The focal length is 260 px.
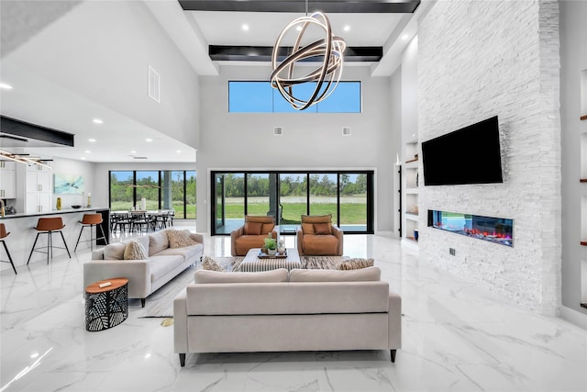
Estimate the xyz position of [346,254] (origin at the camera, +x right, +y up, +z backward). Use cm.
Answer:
(126, -140, -621)

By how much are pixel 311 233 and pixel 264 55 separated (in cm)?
557

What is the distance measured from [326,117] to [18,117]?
737cm

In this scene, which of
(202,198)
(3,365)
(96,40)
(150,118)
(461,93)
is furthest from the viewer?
(202,198)

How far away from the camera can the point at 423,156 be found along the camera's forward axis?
547cm

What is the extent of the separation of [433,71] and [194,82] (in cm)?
678

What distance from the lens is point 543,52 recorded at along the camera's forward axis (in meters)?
3.14

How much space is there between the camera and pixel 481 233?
169 inches

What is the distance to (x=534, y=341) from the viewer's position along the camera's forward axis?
260 cm

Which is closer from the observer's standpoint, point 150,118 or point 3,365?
point 3,365

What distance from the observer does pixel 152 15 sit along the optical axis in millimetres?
5559

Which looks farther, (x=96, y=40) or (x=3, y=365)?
(x=96, y=40)

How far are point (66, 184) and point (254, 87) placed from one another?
27.9 ft

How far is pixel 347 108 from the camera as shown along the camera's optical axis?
886 centimetres

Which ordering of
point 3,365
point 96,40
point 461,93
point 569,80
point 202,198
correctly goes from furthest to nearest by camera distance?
point 202,198 > point 461,93 > point 96,40 > point 569,80 > point 3,365

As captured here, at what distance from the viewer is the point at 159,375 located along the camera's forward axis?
2135 millimetres

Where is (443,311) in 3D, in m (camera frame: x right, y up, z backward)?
(1.89, -1.45, -3.27)

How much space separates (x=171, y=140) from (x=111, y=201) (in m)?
7.46

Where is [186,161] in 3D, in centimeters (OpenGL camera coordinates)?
(-455, 148, -1108)

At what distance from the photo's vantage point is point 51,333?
2.76 m

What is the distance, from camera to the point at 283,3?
19.0 ft

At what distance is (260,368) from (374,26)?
7954mm

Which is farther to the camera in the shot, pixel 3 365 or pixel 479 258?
pixel 479 258
